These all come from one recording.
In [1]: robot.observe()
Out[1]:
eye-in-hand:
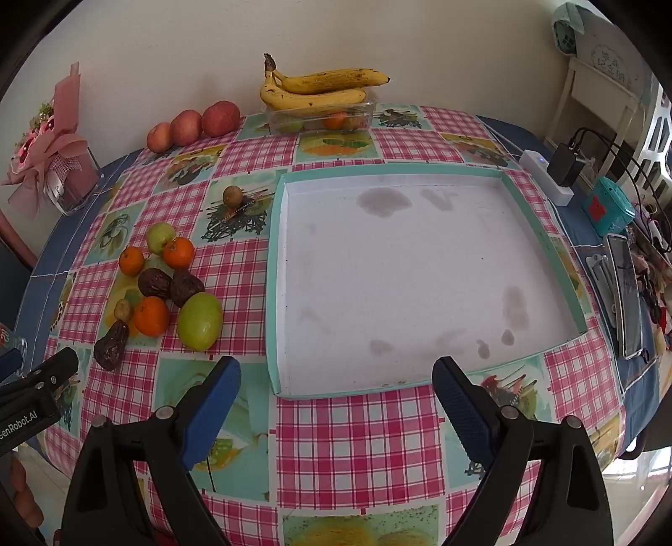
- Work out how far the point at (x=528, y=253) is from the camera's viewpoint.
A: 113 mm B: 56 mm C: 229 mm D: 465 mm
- C: 229 mm
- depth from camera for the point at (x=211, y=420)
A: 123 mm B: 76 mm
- B: 76 mm
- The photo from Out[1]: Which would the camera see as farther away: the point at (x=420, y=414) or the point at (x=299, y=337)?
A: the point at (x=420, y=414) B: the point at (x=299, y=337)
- B: the point at (x=299, y=337)
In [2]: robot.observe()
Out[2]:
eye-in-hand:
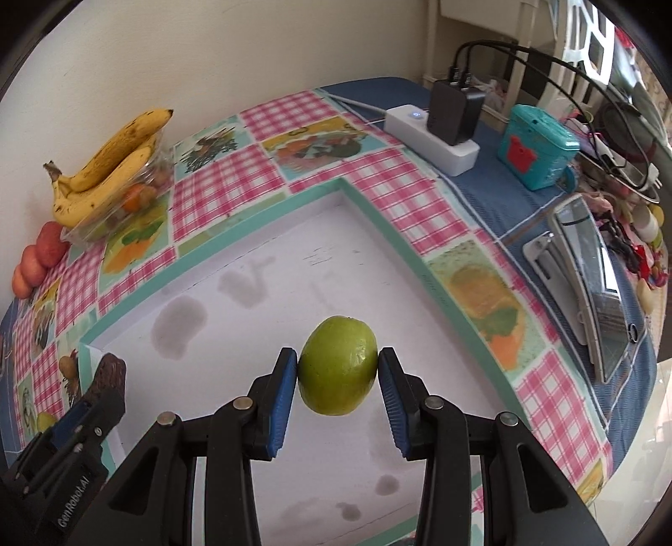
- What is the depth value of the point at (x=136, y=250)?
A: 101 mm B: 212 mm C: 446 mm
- B: 212 mm
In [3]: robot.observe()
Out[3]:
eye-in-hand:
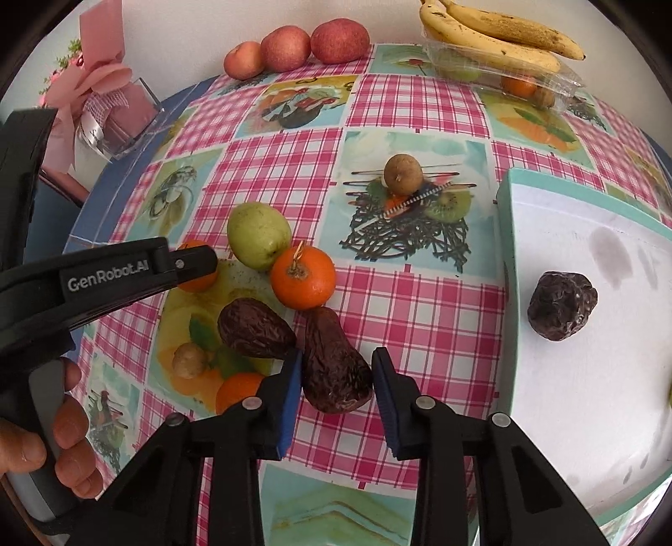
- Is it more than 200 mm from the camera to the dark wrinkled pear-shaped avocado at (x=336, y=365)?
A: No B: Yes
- A: No
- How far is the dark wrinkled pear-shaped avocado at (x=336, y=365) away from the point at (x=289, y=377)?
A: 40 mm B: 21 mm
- B: 21 mm
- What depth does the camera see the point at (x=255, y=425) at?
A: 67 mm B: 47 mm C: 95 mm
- A: 67 mm
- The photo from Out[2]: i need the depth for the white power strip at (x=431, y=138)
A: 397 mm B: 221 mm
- B: 221 mm
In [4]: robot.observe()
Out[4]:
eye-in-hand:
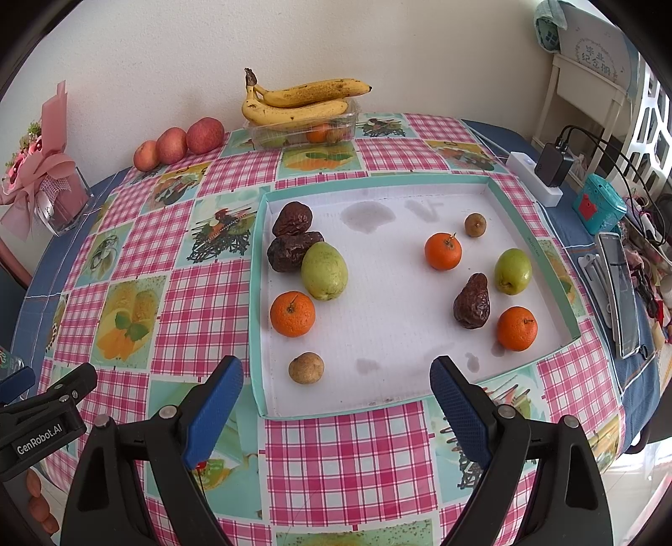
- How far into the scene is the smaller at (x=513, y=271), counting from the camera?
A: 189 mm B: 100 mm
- A: 189 mm
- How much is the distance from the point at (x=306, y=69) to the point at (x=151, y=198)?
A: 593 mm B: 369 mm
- B: 369 mm
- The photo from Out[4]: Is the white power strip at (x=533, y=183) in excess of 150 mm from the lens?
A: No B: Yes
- B: Yes
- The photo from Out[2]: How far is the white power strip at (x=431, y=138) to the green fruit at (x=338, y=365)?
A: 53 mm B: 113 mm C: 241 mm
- C: 241 mm
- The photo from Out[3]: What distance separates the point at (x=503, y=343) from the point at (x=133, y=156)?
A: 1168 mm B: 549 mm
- B: 549 mm
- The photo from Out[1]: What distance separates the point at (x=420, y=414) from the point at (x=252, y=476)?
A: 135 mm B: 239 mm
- A: 135 mm
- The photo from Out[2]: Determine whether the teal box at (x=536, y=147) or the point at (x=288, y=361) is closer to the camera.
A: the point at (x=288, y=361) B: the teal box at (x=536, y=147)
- A: the point at (x=288, y=361)
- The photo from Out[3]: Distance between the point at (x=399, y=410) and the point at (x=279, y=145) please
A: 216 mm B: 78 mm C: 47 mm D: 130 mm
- A: 216 mm
